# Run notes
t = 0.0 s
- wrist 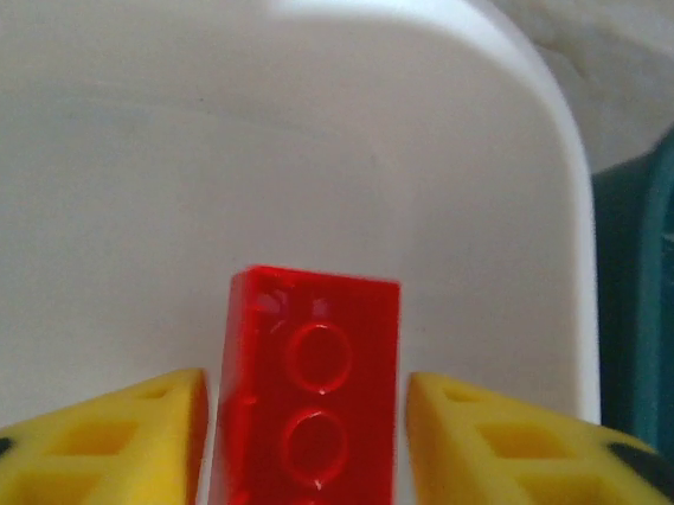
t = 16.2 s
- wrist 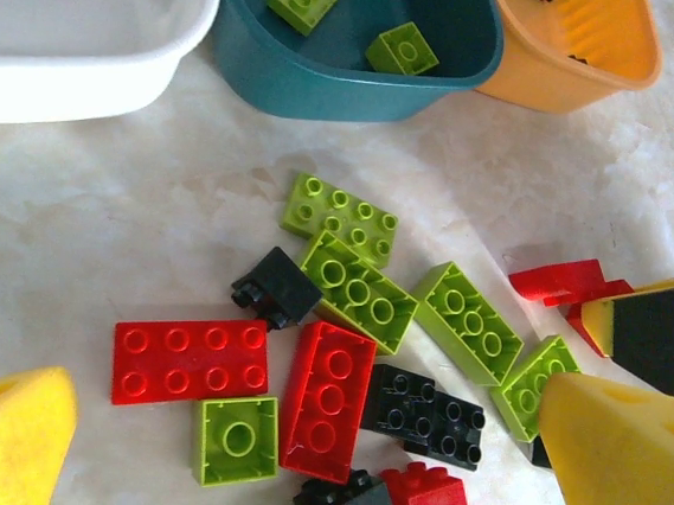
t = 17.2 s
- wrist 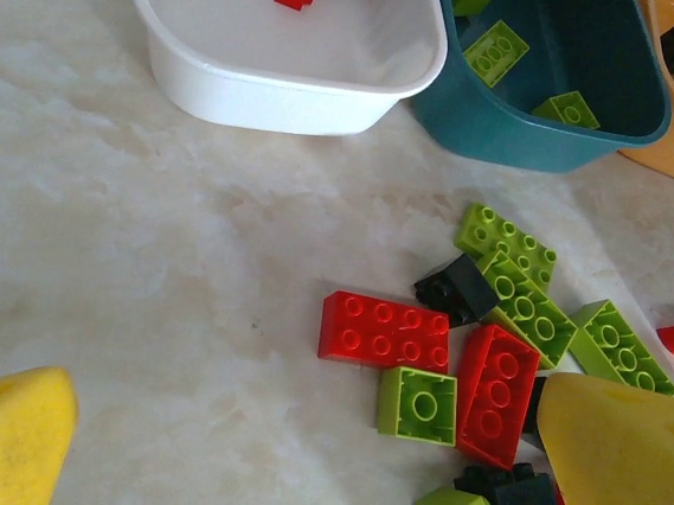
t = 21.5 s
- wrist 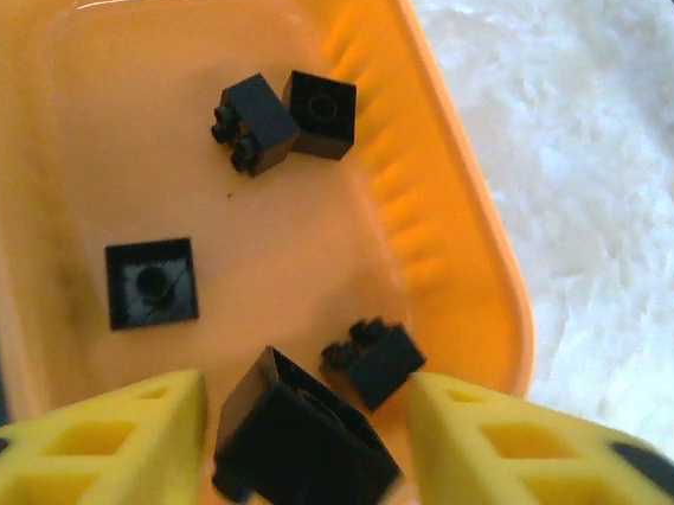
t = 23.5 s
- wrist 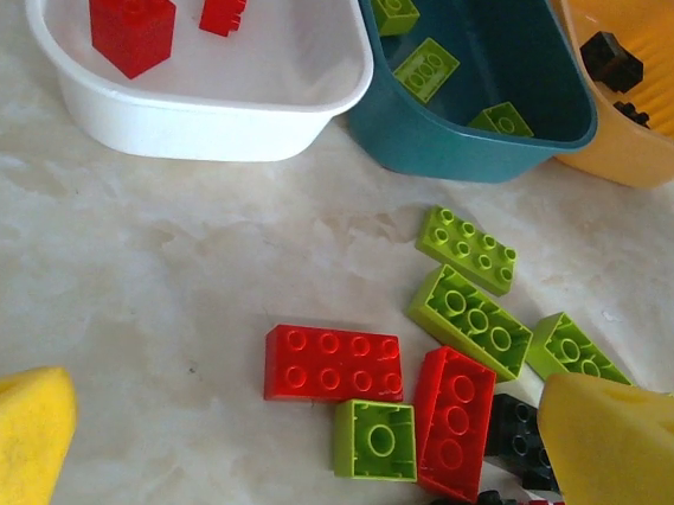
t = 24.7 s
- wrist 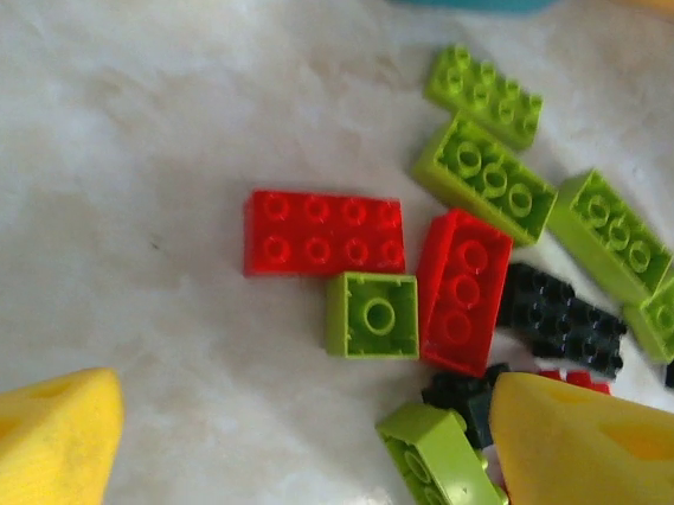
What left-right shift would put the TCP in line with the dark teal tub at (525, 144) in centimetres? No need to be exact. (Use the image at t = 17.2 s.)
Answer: Right: 13 cm
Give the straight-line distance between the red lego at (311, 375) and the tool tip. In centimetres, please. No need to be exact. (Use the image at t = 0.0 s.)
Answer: 2 cm
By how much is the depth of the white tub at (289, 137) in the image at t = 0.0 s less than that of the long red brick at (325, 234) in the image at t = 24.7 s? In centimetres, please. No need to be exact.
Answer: 3 cm
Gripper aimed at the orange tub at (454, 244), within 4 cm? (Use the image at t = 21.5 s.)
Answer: No
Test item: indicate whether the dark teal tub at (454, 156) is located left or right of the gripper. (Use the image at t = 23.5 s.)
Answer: Right
